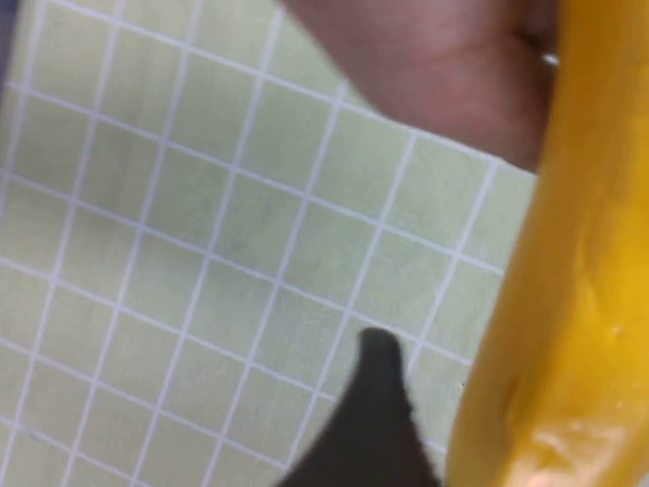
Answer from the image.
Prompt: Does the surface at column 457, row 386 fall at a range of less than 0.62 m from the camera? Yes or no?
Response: Yes

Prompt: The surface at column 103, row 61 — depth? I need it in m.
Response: 0.327

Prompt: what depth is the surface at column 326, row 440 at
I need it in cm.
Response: 7.3

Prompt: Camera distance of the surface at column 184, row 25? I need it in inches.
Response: 12.4

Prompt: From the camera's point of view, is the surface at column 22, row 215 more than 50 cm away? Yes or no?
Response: No

